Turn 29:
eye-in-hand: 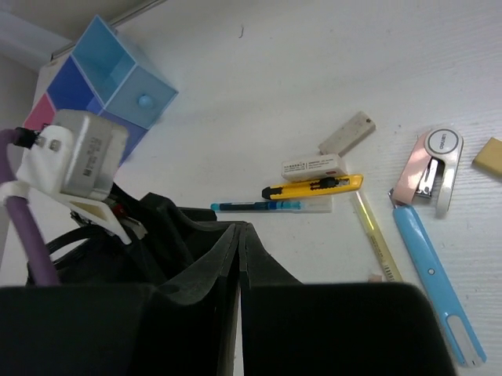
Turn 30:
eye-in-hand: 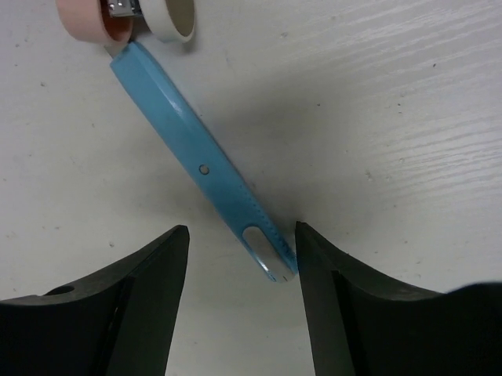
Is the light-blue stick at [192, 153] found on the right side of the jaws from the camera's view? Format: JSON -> {"estimate": false}
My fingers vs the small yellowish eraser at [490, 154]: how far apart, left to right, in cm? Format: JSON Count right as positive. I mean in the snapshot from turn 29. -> {"right_cm": 18.8}
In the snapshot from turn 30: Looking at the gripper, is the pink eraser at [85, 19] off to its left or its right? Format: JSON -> {"estimate": "left"}
